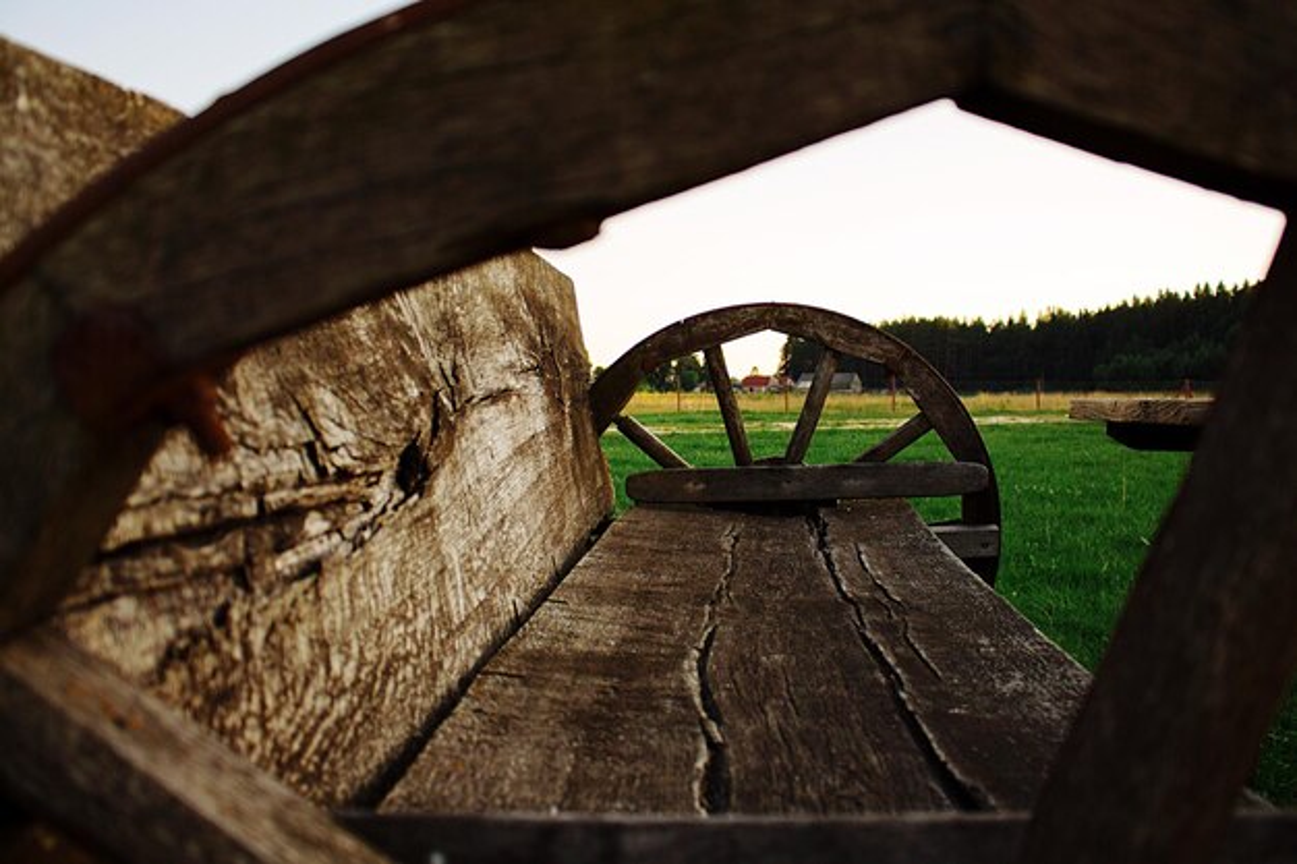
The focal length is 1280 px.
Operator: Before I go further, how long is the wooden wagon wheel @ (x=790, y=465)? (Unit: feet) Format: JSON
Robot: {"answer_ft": 2.2}
